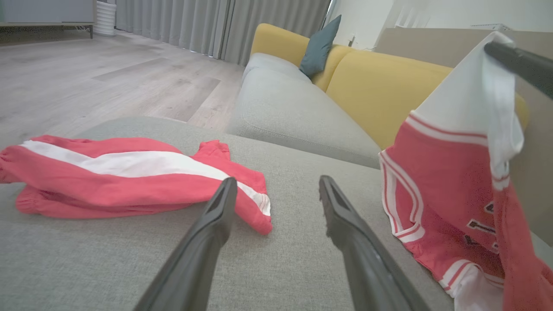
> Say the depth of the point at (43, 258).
Its depth is about 16.2 centimeters.
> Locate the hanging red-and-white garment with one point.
(436, 190)
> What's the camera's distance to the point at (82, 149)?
The camera is 23.8 centimeters from the point at (82, 149).
